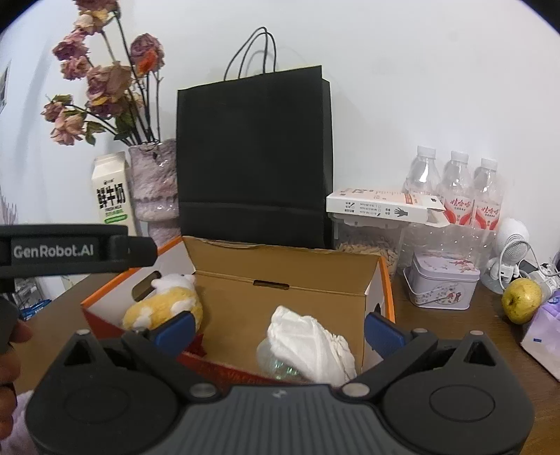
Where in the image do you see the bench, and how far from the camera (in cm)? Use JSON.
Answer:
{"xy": [455, 326], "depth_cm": 29.4}

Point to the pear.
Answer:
(522, 301)

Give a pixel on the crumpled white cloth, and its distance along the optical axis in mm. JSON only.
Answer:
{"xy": [308, 341], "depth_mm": 206}

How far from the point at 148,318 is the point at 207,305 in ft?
0.39

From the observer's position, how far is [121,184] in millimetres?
416

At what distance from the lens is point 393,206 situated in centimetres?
29.6

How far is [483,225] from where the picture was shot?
33.8 centimetres

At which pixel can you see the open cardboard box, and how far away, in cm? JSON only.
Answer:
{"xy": [284, 270], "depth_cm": 39.5}

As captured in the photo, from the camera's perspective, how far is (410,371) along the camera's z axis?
0.213ft

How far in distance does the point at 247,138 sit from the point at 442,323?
0.38m

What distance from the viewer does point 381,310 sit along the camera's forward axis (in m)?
0.26

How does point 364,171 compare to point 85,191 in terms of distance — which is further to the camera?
point 85,191

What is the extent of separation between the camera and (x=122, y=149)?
21.72 inches

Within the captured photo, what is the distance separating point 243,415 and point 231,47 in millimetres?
559

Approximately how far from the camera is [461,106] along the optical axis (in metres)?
0.31

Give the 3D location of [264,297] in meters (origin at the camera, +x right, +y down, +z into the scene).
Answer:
(-0.025, 0.067, 0.383)

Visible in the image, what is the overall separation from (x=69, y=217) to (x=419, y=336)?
1096mm

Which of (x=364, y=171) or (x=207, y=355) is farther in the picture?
(x=364, y=171)

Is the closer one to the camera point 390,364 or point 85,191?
point 390,364

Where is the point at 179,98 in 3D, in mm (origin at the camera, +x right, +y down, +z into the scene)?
(-170, -258, 355)

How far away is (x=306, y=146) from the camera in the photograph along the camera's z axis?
322mm
